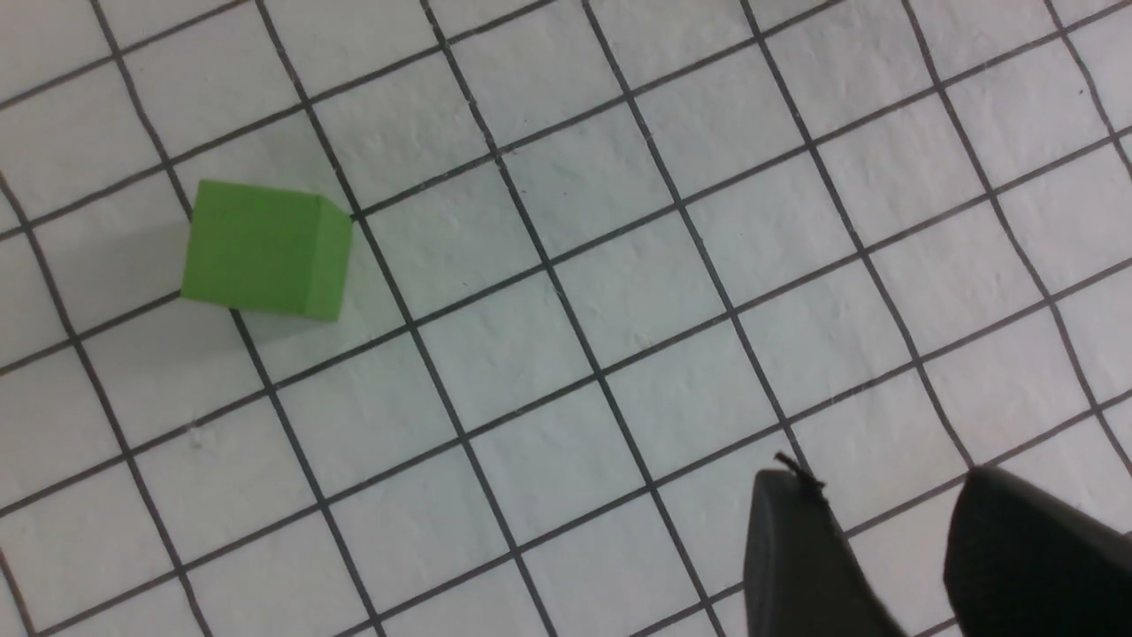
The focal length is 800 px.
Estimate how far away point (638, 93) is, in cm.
27.0
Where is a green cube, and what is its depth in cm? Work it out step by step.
Location: (269, 235)
Edge pixels: (190, 238), (347, 262)
Span in pixels = √((347 - 190)² + (262 - 238)²) = 159 px
True span ≈ 4.5 cm
Depth = focal length · true span / span in pixels = 800 · 4.5 / 159 = 22.6 cm
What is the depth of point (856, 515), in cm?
25.7
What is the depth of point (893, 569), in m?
0.256
